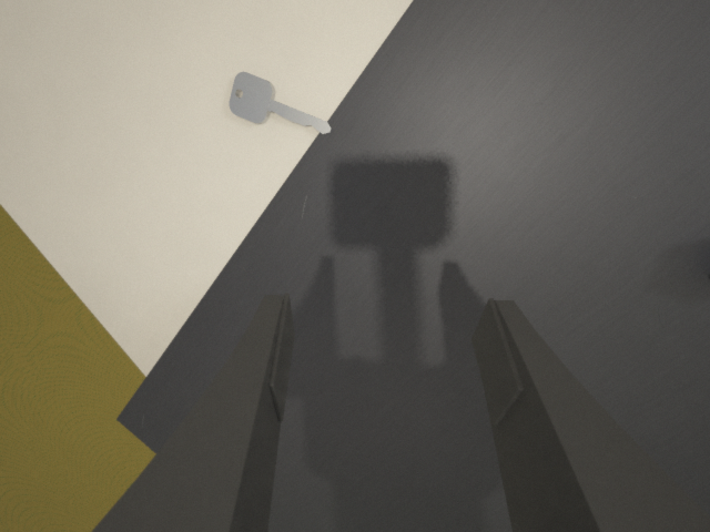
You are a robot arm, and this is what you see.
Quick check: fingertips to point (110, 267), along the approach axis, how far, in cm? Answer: Approximately 10.8 centimeters
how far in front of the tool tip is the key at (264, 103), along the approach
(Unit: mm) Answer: Approximately 127 millimeters
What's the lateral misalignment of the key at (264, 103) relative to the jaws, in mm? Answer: Left 52 millimeters
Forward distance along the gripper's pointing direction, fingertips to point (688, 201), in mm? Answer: Approximately 73 millimeters
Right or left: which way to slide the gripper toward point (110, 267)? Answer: Left
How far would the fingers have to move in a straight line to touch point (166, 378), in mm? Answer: Approximately 212 millimeters
